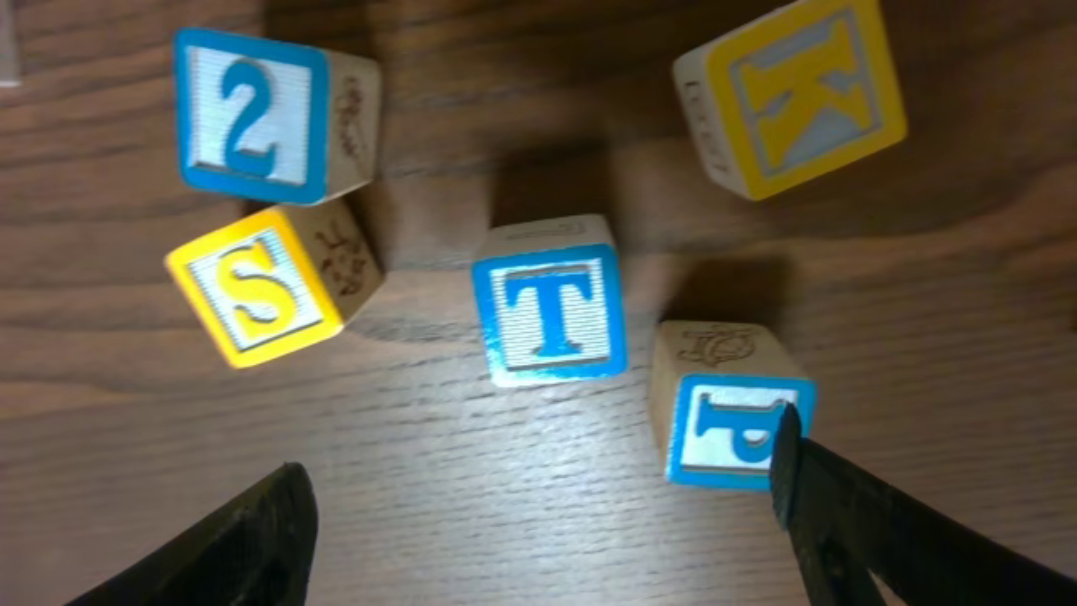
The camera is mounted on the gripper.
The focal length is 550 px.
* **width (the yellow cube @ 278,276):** 4.1 centimetres.
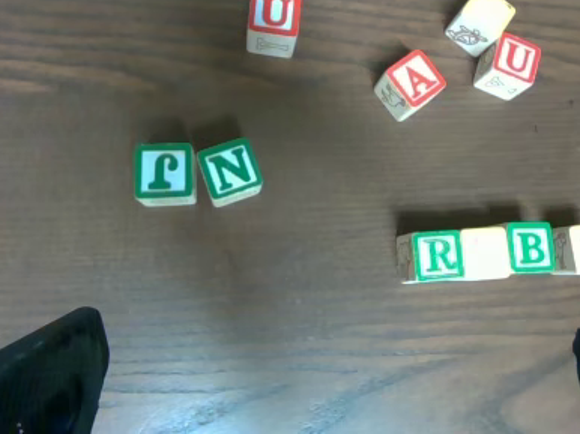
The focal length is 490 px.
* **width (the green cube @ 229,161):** 2.9 centimetres.
